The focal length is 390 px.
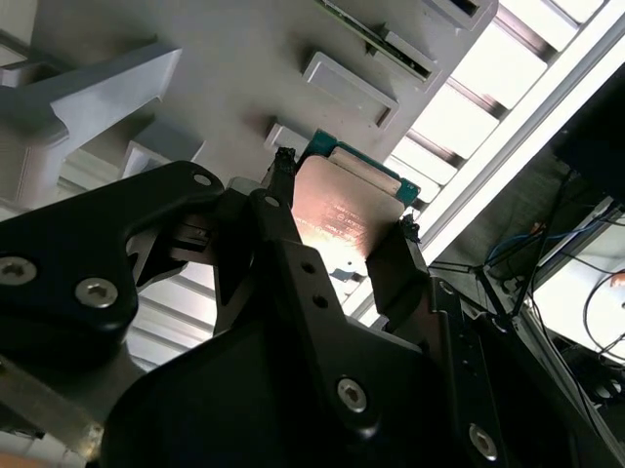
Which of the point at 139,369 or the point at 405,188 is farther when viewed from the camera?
the point at 405,188

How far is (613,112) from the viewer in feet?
3.33

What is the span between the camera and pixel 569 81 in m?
0.23

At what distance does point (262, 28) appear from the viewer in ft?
0.71

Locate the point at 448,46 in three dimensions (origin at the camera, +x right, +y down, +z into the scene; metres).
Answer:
(0.078, -0.105, 0.217)

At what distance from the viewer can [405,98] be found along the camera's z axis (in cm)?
23.3

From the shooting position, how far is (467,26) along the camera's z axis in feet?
0.63

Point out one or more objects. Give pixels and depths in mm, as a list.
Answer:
- cpu [344,222]: 149 mm
- grey tray [226,79]: 231 mm

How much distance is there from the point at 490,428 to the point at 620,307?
5.255 ft

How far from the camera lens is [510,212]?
126.9cm

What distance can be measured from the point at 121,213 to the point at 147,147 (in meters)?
0.15

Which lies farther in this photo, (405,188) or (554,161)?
(554,161)

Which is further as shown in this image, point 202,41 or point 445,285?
point 202,41

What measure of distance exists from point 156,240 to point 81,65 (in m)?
0.19

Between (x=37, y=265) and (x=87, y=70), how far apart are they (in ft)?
0.39

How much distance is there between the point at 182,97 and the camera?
238mm

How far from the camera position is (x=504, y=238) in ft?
4.34

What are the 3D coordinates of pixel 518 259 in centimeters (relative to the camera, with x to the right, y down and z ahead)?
(70.3, 9.4, 130.7)
